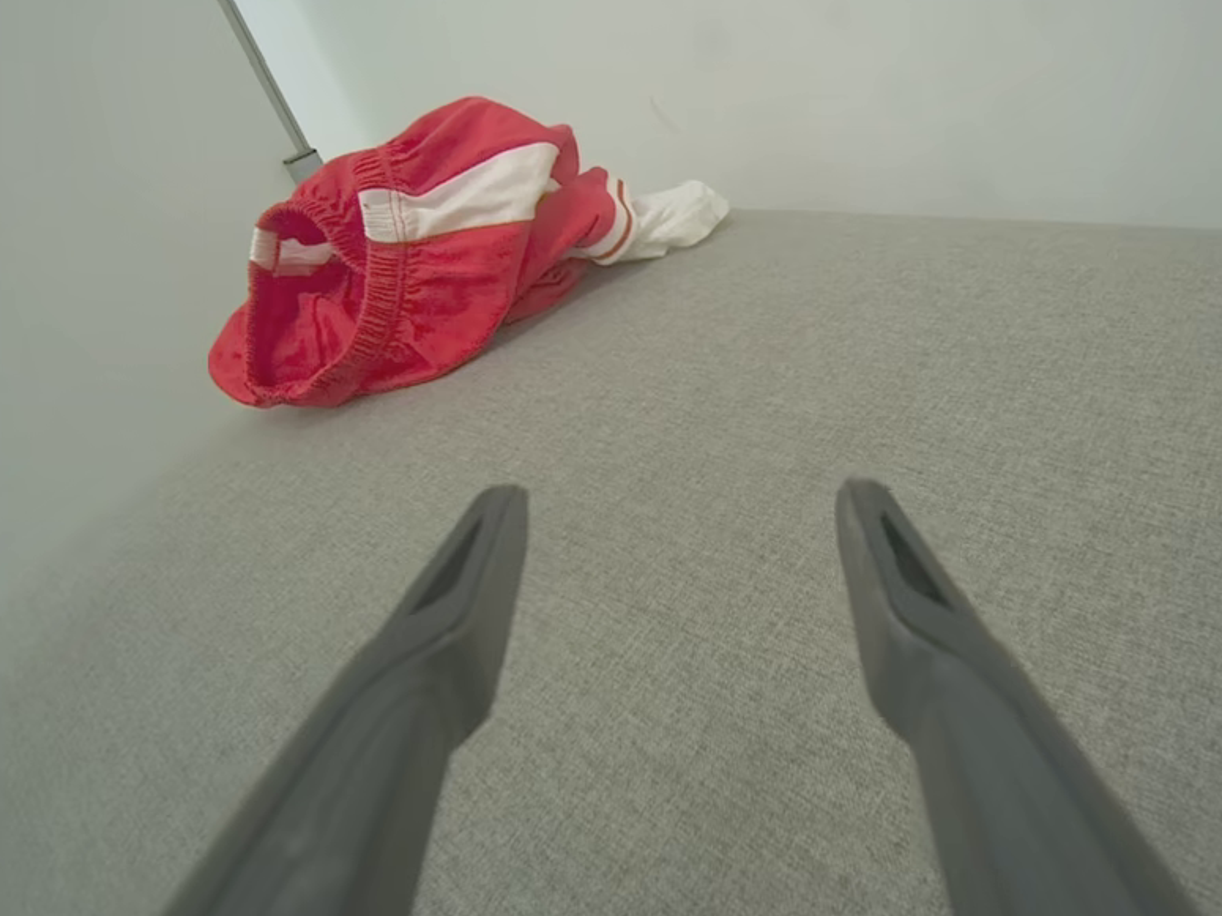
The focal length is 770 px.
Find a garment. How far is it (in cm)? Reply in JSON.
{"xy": [445, 227], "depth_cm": 37.5}
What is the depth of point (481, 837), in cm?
19.4
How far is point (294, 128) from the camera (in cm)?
97.0
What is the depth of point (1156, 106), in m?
0.462
